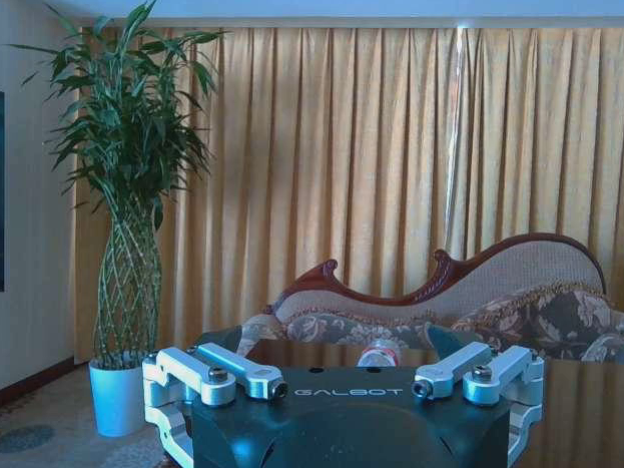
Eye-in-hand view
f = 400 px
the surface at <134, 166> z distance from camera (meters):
1.89
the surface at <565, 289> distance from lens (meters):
1.69
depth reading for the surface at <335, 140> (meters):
2.57
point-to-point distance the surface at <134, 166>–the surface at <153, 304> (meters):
0.69
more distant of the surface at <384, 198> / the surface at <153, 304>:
surface at <384, 198>
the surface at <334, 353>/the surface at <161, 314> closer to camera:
surface at <334, 353>
